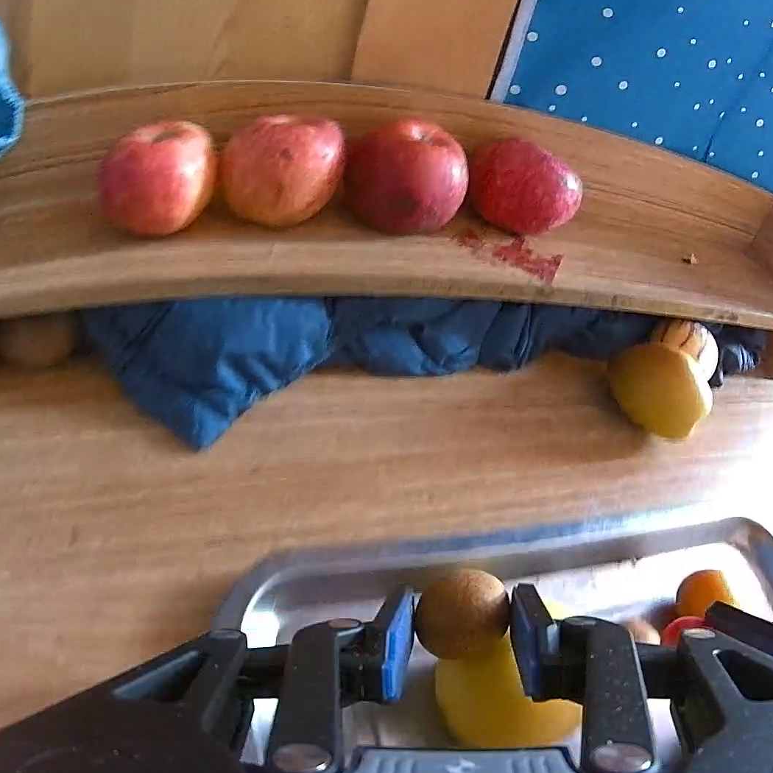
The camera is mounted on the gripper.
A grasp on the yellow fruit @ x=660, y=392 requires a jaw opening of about 6.2 cm.
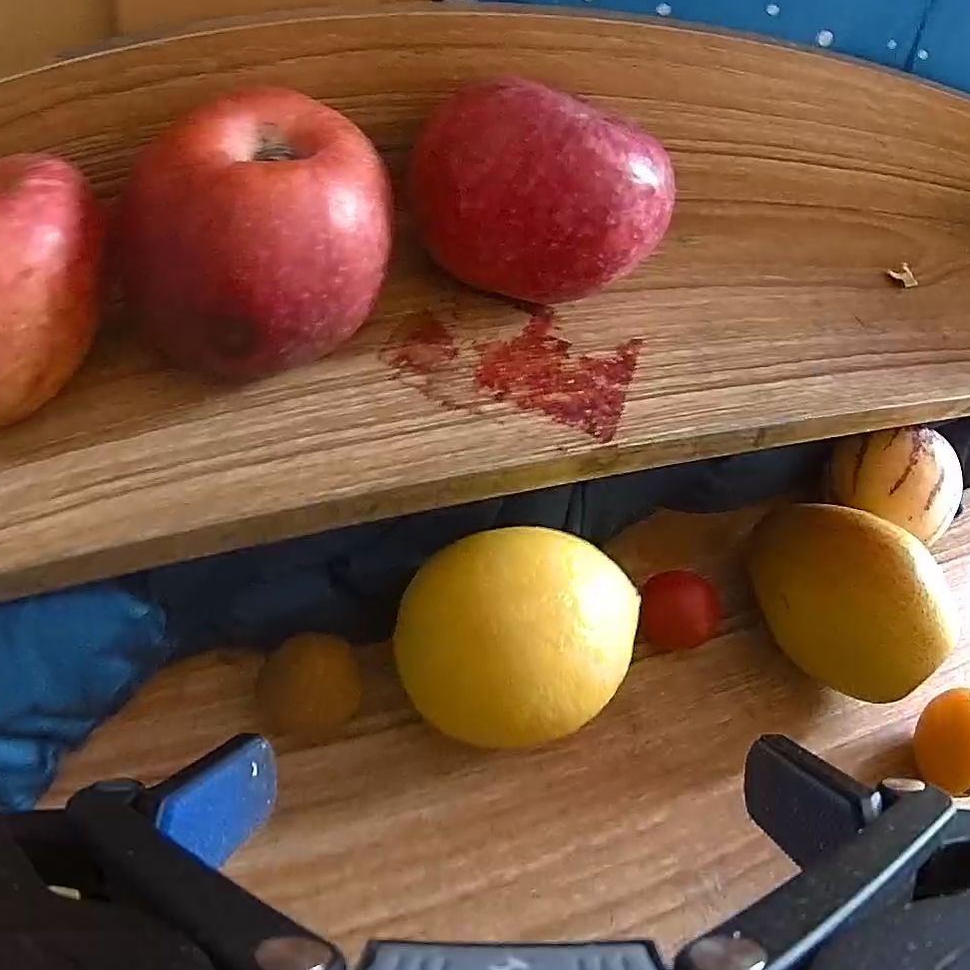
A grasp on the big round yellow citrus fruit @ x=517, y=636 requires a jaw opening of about 5.8 cm.
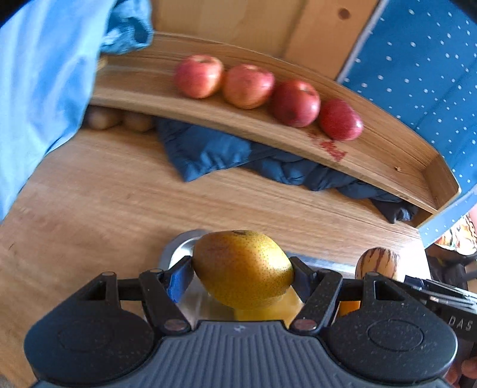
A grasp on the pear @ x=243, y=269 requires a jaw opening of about 5.9 cm.
